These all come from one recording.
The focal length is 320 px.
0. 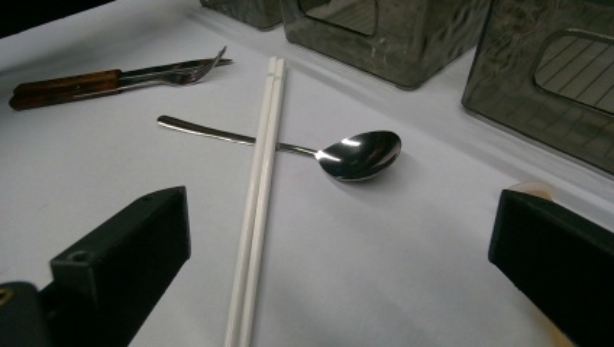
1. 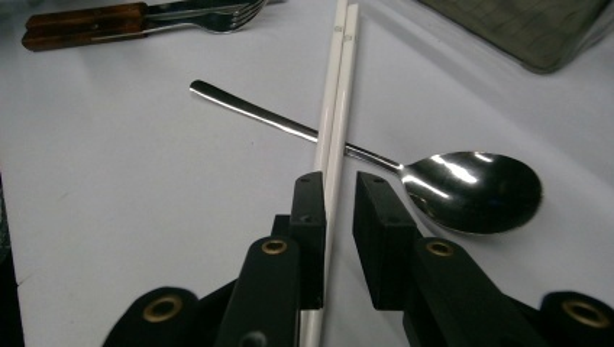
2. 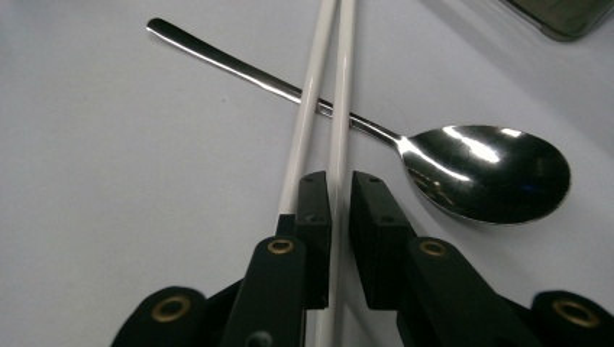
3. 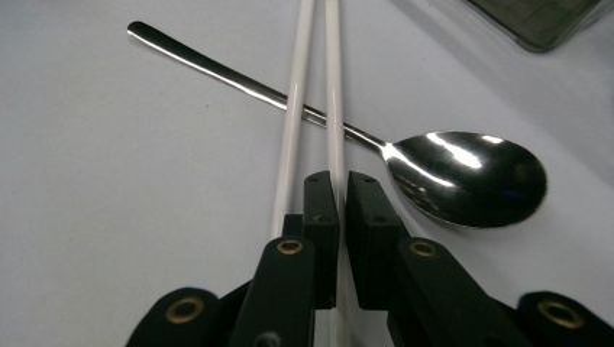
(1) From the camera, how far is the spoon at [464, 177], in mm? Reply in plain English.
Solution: The camera sees the spoon at [464, 177] at a depth of 104 mm.
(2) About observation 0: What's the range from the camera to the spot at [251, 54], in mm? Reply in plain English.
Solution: The z-distance from the camera to the spot at [251, 54] is 299 mm.
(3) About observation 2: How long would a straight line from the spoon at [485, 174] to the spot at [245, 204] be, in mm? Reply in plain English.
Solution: Going straight from the spoon at [485, 174] to the spot at [245, 204] covers 82 mm.
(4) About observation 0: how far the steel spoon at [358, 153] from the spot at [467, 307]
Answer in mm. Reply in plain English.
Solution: Taking depth into account, the steel spoon at [358, 153] and the spot at [467, 307] are 87 mm apart.
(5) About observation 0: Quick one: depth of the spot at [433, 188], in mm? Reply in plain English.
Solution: Relative to the camera, the spot at [433, 188] sits at a depth of 167 mm.
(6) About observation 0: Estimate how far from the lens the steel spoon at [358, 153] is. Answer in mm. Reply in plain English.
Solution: From the lens, the steel spoon at [358, 153] is about 170 mm away.
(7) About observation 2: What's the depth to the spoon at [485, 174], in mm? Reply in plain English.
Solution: The image puts the spoon at [485, 174] at a depth of 99 mm.
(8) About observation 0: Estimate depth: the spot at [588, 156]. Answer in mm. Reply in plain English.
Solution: The image puts the spot at [588, 156] at a depth of 160 mm.
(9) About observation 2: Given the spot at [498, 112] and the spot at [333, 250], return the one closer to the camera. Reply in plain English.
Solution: Of the spot at [498, 112] and the spot at [333, 250], the one in front from the camera's view is the spot at [333, 250].
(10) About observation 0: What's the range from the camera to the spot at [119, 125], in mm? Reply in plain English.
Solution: The spot at [119, 125] has a depth from the camera of 251 mm.
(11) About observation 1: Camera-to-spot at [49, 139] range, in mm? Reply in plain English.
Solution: The depth of the spot at [49, 139] is 196 mm.
